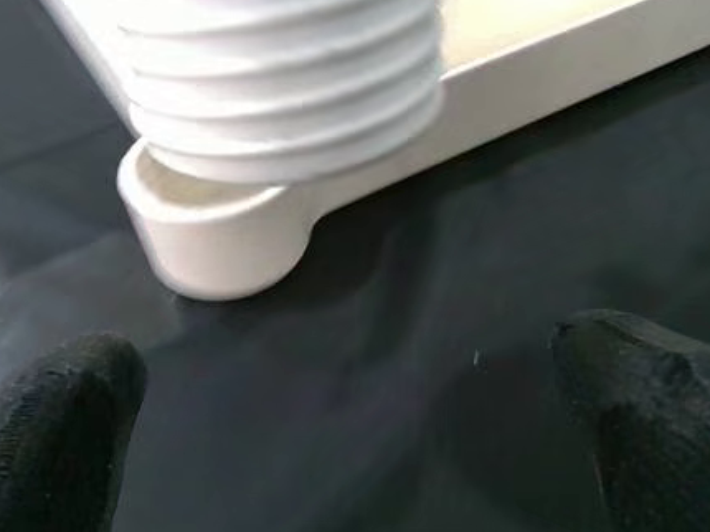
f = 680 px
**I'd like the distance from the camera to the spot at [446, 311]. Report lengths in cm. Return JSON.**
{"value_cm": 20.1}

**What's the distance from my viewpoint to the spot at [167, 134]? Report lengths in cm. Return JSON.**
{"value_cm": 13.9}

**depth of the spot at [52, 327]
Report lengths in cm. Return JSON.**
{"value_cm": 20.4}

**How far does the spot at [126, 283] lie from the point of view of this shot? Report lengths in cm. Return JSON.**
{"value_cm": 21.3}

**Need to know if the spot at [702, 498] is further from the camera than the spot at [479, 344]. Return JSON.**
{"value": false}

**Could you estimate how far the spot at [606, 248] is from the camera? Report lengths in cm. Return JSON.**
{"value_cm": 21.3}

